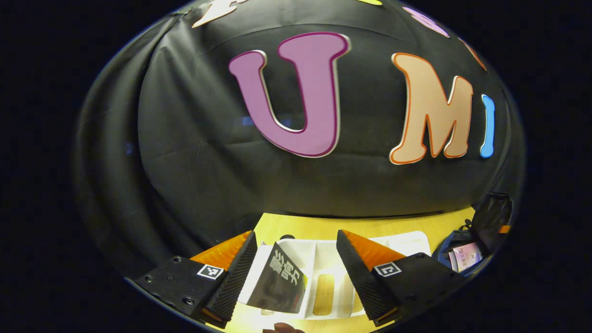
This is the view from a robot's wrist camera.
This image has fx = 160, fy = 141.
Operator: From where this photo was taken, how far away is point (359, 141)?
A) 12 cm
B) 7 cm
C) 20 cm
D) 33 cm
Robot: D
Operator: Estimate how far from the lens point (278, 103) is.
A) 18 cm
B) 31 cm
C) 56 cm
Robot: B
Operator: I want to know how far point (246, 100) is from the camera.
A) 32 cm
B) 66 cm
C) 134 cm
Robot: A
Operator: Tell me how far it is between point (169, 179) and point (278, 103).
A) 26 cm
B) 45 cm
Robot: B
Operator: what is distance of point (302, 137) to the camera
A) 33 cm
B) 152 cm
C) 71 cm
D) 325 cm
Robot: A
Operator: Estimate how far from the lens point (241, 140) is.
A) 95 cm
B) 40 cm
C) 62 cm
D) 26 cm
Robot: B
